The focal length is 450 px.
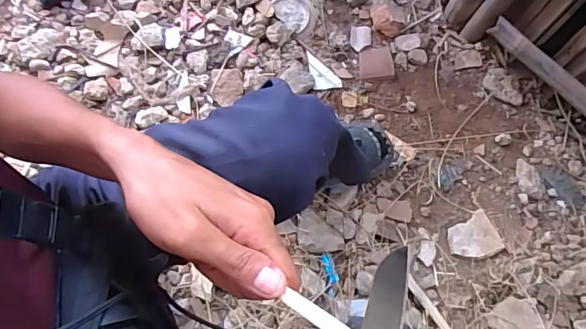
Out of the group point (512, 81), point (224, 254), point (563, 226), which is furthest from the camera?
point (512, 81)

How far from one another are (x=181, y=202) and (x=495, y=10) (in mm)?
1032

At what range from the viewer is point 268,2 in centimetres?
115.0

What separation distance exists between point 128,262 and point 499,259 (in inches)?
33.21

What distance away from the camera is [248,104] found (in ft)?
1.543

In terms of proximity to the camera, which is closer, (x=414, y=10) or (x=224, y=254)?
(x=224, y=254)

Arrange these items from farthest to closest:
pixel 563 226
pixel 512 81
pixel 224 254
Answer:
pixel 512 81
pixel 563 226
pixel 224 254

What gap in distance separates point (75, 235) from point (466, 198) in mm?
881

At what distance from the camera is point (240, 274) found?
0.272m

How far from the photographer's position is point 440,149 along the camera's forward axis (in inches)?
42.81

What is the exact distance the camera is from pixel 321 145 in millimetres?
456

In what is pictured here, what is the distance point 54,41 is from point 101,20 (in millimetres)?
124

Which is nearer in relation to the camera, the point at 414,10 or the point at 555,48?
the point at 555,48

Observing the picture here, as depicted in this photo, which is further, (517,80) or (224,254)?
(517,80)

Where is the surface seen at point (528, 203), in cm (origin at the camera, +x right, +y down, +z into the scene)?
(53.7, 8.8, 104.2)

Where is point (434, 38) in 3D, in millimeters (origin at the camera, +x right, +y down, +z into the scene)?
(372, -332, 1186)

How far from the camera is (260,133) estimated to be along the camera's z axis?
0.445m

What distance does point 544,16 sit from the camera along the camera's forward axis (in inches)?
39.26

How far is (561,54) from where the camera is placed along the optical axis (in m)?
1.036

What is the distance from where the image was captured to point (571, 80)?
39.64 inches

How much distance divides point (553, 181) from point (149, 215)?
3.495 feet

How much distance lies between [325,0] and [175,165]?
3.302ft

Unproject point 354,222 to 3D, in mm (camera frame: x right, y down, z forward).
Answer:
(134, 127, 1004)
